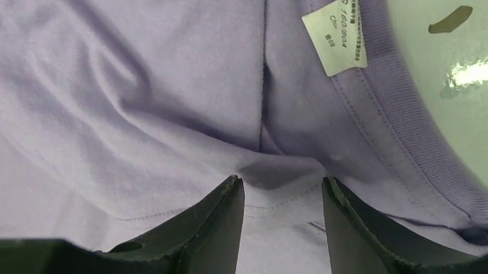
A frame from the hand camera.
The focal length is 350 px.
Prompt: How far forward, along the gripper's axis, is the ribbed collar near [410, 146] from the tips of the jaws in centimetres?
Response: Around 0.7 centimeters

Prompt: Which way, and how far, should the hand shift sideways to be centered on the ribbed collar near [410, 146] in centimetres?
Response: 5.3 centimeters to the right

